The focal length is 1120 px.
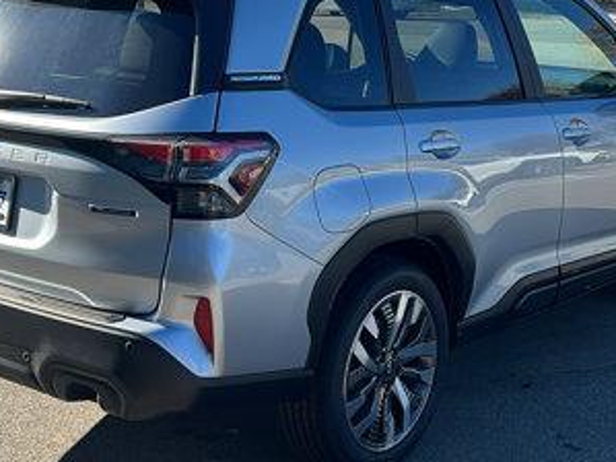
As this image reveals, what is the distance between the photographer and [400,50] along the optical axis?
4.08 m

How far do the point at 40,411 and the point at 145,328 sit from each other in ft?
4.67

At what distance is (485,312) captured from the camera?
4493 millimetres

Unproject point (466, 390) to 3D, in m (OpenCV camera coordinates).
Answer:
(0.69, 0.69, 4.85)

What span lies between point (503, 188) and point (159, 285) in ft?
5.33

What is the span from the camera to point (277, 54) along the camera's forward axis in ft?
11.7

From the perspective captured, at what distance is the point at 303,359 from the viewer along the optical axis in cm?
362

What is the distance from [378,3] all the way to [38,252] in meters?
1.51

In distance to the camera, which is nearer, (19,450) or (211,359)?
(211,359)

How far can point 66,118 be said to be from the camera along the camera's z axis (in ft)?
11.3

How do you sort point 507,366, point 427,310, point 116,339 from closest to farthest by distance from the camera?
point 116,339 → point 427,310 → point 507,366

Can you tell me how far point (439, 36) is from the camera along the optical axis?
446 centimetres

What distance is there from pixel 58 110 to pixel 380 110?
3.62 ft

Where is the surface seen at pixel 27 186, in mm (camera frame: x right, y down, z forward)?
(-893, -141, 3559)

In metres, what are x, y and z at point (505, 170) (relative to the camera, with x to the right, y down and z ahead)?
(0.77, -0.24, 4.38)

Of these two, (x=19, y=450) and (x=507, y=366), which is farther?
(x=507, y=366)

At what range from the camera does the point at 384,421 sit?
4.07 m

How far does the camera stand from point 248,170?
3.35 metres

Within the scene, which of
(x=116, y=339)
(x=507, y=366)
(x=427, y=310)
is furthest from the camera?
(x=507, y=366)

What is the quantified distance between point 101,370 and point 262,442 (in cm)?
110

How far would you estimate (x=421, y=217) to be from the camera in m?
3.94

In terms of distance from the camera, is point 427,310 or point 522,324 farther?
point 522,324

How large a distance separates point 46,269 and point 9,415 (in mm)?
1212
